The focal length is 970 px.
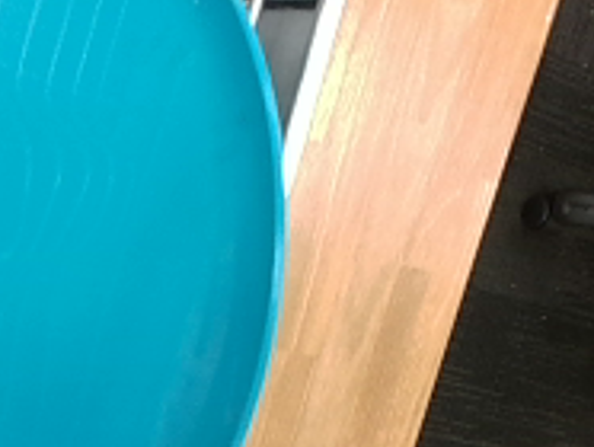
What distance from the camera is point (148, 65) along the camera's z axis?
0.635 feet

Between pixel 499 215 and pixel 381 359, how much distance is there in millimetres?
986

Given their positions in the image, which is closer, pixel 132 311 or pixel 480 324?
pixel 132 311

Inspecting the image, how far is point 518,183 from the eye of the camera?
1.377 m

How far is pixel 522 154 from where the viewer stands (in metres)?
1.370

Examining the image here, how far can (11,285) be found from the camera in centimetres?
21.0

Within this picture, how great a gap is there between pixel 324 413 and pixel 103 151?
0.233 metres

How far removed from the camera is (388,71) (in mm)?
390

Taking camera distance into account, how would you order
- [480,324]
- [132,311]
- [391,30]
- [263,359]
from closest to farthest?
[263,359] < [132,311] < [391,30] < [480,324]

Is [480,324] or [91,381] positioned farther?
[480,324]

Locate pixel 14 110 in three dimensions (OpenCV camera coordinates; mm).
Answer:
(-63, -25, 216)

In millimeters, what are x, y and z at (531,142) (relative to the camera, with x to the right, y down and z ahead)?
(324, -112, 1374)

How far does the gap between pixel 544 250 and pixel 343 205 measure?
1082mm

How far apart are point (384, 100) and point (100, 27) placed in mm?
204

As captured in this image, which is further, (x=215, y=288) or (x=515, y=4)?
(x=515, y=4)

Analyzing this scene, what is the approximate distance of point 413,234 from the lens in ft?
1.348

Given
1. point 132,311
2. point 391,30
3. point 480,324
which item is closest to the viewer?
point 132,311

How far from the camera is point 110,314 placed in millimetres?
193

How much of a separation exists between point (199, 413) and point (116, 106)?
0.066m

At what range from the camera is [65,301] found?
0.201m

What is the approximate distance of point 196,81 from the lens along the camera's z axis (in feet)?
0.604

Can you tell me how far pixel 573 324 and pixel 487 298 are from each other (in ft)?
0.572

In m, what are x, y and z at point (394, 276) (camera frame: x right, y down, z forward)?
(0.041, 0.022, 0.411)
